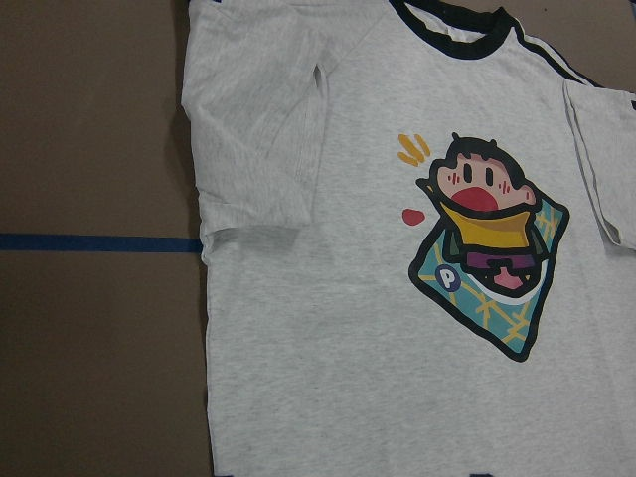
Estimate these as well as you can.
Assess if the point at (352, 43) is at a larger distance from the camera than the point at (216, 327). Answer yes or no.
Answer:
Yes
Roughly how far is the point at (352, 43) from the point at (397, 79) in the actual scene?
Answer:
About 0.053m apart.
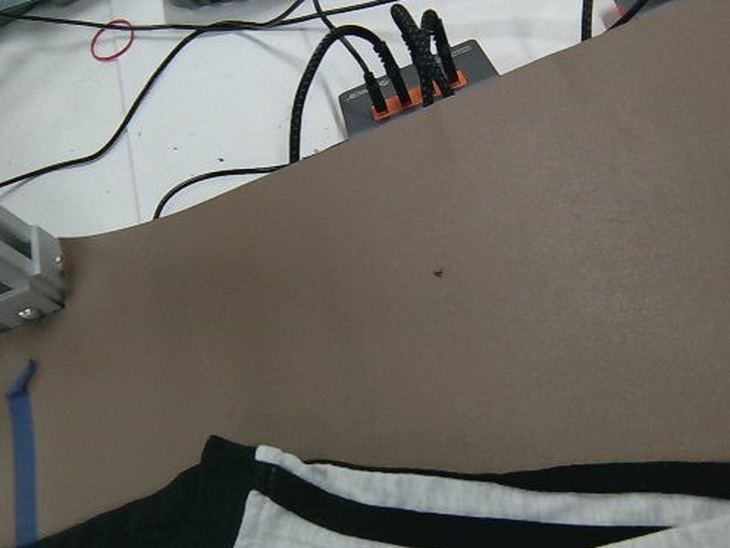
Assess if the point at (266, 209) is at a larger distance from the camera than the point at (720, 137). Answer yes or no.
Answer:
Yes
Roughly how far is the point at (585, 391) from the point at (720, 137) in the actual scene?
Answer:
About 0.114m apart.
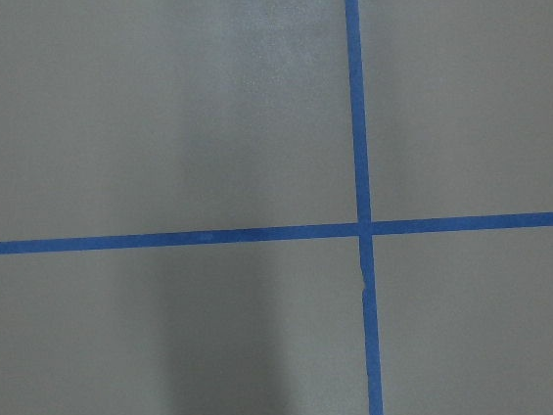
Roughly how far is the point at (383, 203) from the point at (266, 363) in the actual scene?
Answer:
About 0.150m apart.
